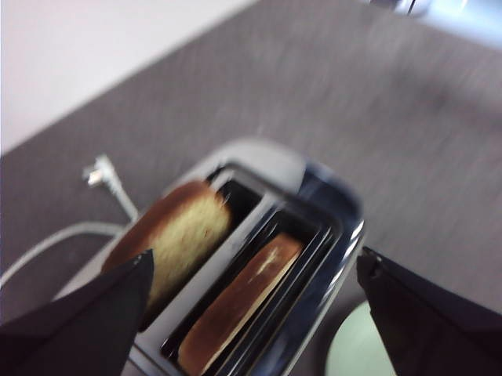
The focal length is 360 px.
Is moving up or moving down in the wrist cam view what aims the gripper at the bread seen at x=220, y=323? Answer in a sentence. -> Judging by the wrist camera, the tool tip reaches alignment with the bread seen at x=220, y=323 by moving down.
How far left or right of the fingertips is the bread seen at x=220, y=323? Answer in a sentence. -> To be in line with the bread seen at x=220, y=323, the fingertips should slide 2 cm left.
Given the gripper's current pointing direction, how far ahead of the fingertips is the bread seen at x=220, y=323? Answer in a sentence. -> The fingertips would draw even with the bread seen at x=220, y=323 after a forward move of 6 cm.
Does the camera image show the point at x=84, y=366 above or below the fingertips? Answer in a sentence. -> In the camera image, the point at x=84, y=366 is below the fingertips.
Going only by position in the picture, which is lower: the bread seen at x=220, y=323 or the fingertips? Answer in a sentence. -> The bread seen at x=220, y=323 is lower in the picture.
